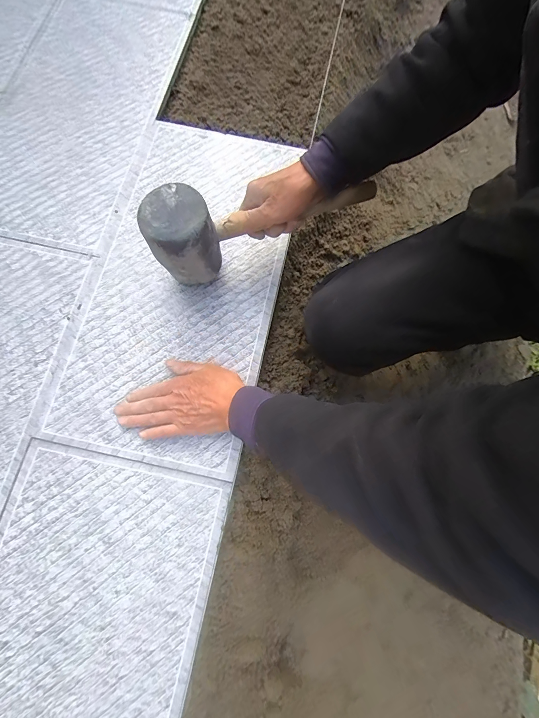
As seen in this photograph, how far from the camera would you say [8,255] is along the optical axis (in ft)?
1.733

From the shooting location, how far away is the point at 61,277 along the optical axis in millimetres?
521

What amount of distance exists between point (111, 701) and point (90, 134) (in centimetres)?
87.4

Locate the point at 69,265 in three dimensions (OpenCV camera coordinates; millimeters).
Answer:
(-331, -155, 527)

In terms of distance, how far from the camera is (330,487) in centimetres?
25.3

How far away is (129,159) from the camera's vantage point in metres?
0.586

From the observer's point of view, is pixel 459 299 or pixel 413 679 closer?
pixel 459 299

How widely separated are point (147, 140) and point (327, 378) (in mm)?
552

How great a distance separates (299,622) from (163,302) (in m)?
0.571

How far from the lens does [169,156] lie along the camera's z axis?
578 millimetres

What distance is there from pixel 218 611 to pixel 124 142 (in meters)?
0.795

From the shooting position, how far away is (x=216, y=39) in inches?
27.07

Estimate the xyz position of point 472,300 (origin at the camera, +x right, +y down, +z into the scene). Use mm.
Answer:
(244, -70, 383)

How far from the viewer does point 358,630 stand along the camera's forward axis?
0.560m

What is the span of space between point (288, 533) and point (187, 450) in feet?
0.674

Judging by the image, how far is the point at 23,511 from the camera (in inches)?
17.27

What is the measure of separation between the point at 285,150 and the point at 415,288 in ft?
1.268

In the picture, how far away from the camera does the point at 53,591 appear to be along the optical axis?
1.366ft

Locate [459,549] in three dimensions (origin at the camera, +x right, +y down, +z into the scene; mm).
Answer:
(101, 101, 168)

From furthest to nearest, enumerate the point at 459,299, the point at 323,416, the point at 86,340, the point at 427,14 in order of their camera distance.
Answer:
the point at 427,14
the point at 86,340
the point at 459,299
the point at 323,416

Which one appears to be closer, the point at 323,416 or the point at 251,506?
the point at 323,416

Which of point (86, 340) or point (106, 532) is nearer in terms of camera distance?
point (106, 532)

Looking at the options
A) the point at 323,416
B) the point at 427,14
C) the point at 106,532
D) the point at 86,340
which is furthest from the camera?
the point at 427,14
